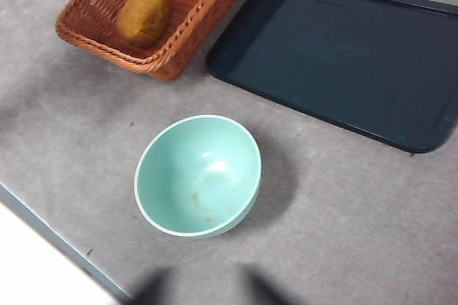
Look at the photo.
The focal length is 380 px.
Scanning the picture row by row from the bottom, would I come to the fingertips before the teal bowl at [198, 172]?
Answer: Yes.
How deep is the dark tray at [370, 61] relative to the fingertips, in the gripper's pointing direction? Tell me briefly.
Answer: Approximately 30.4 centimeters.
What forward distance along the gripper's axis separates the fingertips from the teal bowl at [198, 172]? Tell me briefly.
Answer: 27.6 centimeters or so.
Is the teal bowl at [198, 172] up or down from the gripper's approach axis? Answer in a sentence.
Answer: For pointing at the teal bowl at [198, 172], the required vertical shift in the gripper's frame is down.
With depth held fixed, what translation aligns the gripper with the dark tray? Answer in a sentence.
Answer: Shift it 16.8 centimeters to the right and 4.7 centimeters up.
